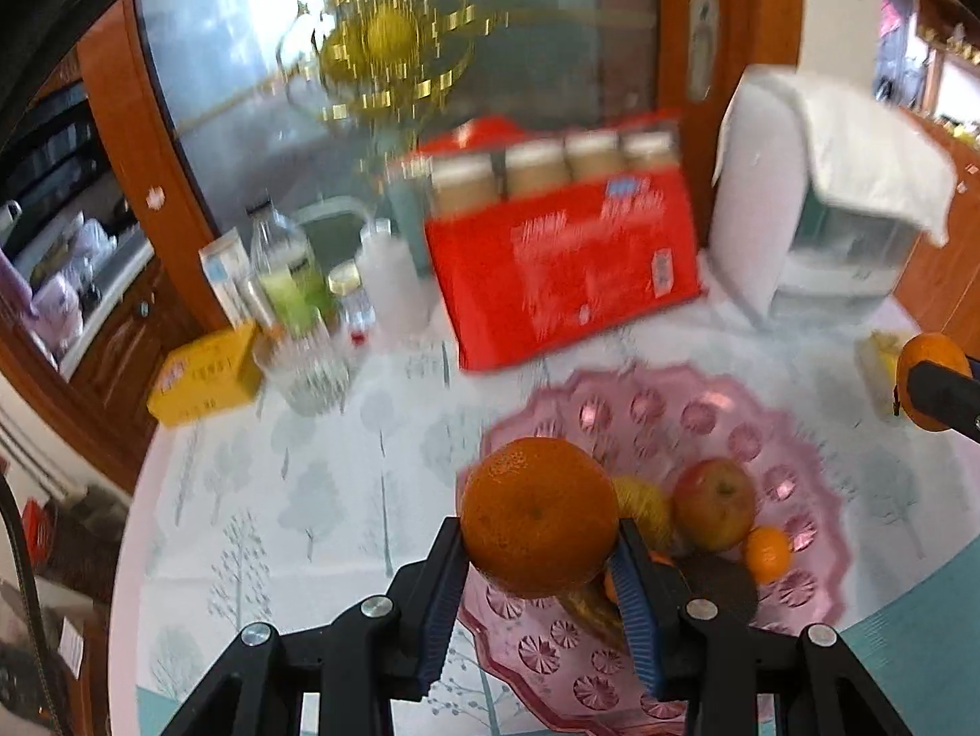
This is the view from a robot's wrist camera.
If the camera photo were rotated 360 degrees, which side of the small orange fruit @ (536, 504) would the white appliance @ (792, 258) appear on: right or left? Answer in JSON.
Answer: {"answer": "right"}
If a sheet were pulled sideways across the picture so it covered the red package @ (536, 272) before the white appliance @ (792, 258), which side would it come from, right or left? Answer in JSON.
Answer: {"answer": "left"}
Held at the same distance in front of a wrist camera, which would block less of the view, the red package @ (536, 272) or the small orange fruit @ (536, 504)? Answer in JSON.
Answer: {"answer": "the small orange fruit"}
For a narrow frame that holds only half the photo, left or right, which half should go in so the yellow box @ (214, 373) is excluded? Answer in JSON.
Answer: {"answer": "right"}
